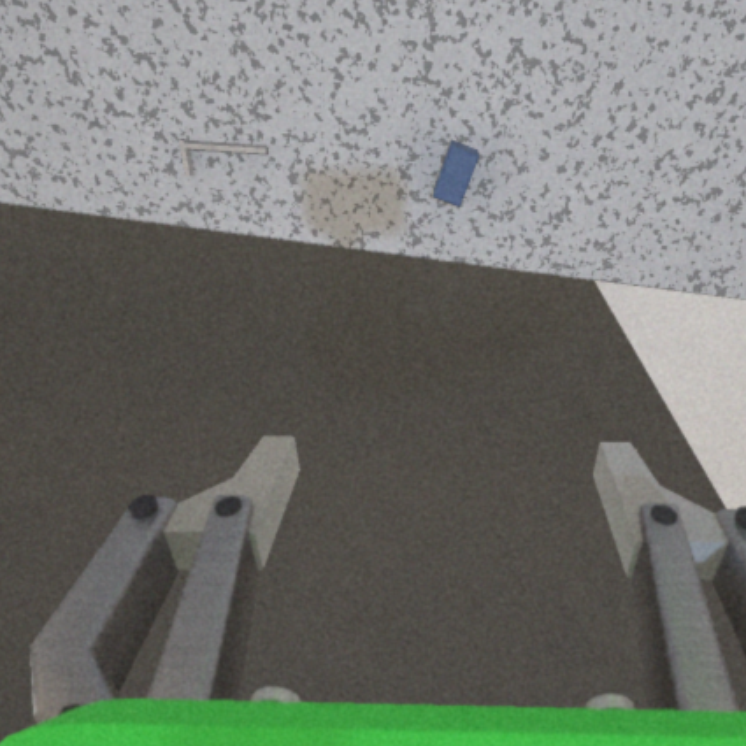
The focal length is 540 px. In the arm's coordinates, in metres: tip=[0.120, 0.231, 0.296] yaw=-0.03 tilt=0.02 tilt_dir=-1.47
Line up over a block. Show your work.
Block: at (455, 172)
Spot straight below the gripper: (450, 180)
Error right in the image ≈ 0.004 m
Error up in the image ≈ 0.005 m
Image right, in the arm's axes = (cos(yaw), sin(yaw)) = (cos(-0.03), sin(-0.03)) = (1.000, -0.030)
Image up, in the arm's axes = (-sin(yaw), cos(yaw)) = (0.030, 1.000)
Move = error right × image right + error up × image up = 0.004 × (1.000, -0.030) + 0.005 × (0.030, 1.000) = (0.004, 0.005) m
Target = tip + move = (0.120, 0.231) + (0.004, 0.005) = (0.124, 0.236) m
Length of the move = √(0.004² + 0.005²) = 0.006 m
Lined up already (within 0.02 m)? 0.006 < 0.02, so yes
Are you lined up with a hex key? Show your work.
Hex key: at (215, 148)
Spot straight below the gripper: (450, 180)
Error right in the image ≈ -0.155 m
Error up in the image ≈ 0.014 m
Image right, in the arm's axes = (cos(yaw), sin(yaw)) = (cos(-0.03), sin(-0.03)) = (1.000, -0.030)
Image up, in the arm's axes = (-sin(yaw), cos(yaw)) = (0.030, 1.000)
Move = error right × image right + error up × image up = -0.155 × (1.000, -0.030) + 0.014 × (0.030, 1.000) = (-0.155, 0.019) m
Target = tip + move = (0.120, 0.231) + (-0.155, 0.019) = (-0.035, 0.250) m
Length of the move = √((-0.155)² + 0.019²) = 0.156 m
Lined up (within 0.02 m)? 0.156 ≥ 0.02, so no
